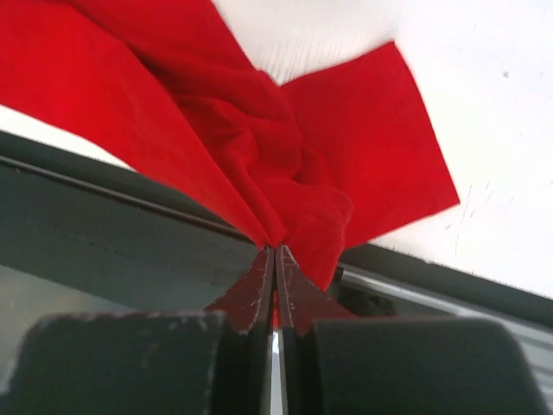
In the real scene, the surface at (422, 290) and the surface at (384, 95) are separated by 204 mm, point to point.
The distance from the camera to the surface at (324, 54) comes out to 291 mm.
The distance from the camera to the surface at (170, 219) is 361 mm.
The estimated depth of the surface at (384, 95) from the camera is 295 mm.
